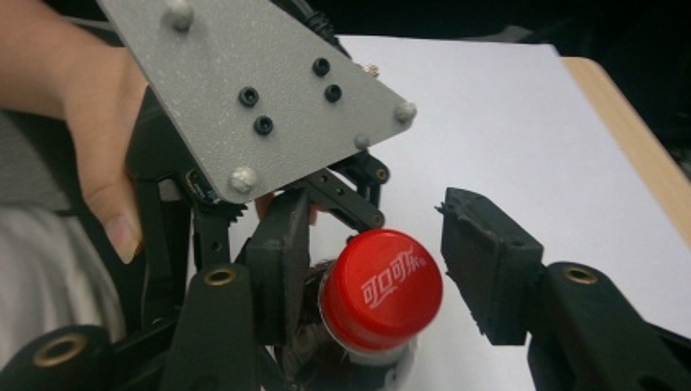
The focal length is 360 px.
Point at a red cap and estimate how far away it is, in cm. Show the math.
Pixel: (383, 289)
Endpoints: (341, 254), (419, 333)
Span in the image = sqrt((419 - 341)^2 + (333 - 254)^2) = 111 px
Actual span: about 2.5 cm
Distance = focal length * actual span / span in the image = 360 * 2.5 / 111 = 8.1 cm
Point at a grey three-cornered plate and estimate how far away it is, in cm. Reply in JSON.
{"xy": [253, 90], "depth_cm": 6.8}
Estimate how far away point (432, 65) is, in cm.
46.3
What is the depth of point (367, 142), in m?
0.08
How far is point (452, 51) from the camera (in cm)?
48.6
